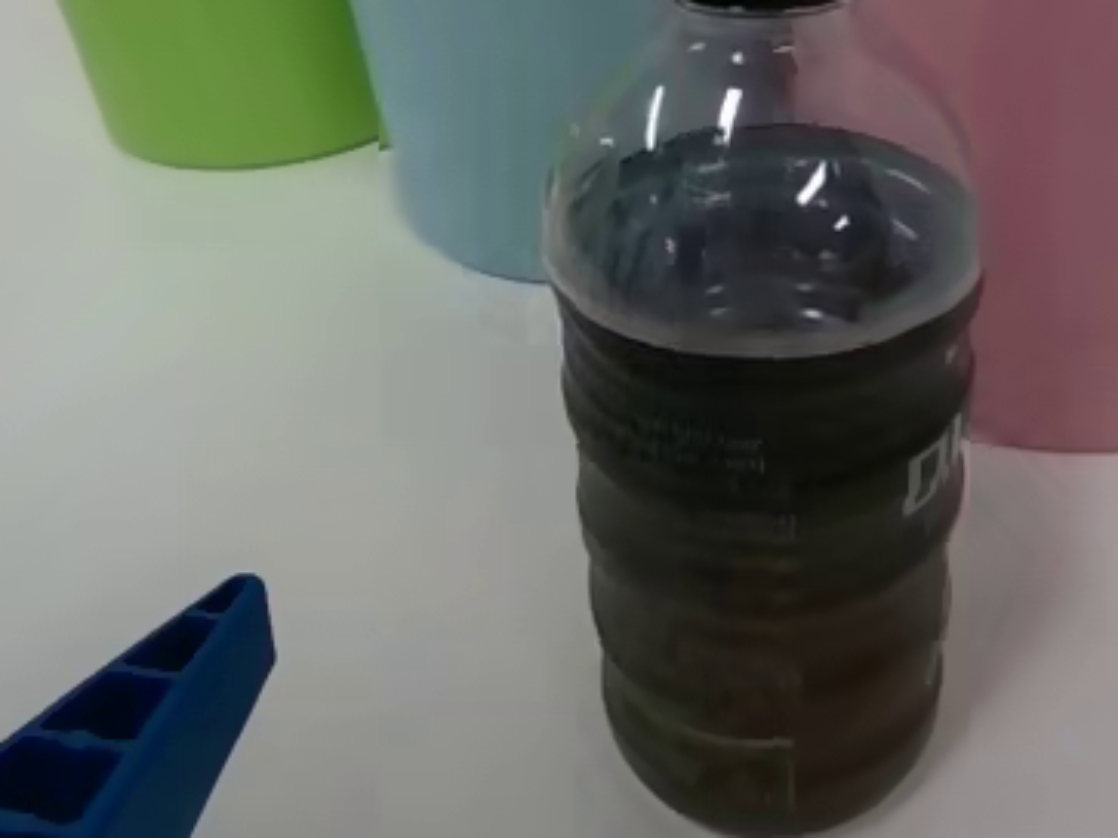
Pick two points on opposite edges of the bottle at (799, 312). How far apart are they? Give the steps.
Real size: about 6.0 cm
Edges: (562, 312), (971, 312)
Apparent size = 971 - 562 = 409 px
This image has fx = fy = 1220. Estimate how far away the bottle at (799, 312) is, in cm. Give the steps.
Depth = focal length * real size / apparent size = 1220 * 6.0 / 409 = 17.9 cm
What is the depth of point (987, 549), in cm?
29.0
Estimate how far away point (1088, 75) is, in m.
0.259
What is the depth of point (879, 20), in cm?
27.7
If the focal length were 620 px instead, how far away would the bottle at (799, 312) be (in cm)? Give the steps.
Depth = focal length * real size / apparent size = 620 * 6.0 / 409 = 9.1 cm
